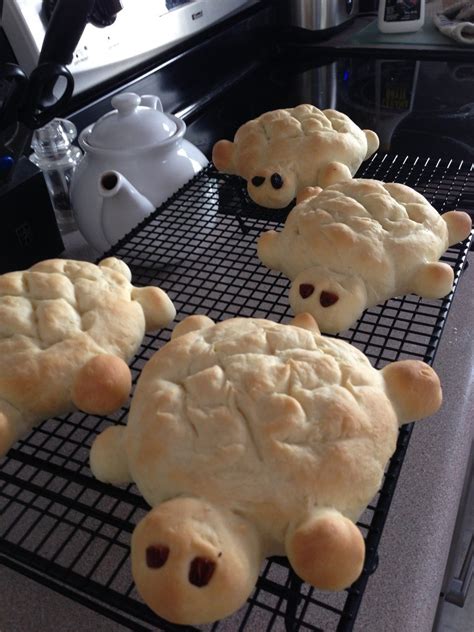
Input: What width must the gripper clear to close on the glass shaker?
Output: 47 mm
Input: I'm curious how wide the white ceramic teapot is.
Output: 143 mm
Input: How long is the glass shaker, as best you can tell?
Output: 121 mm
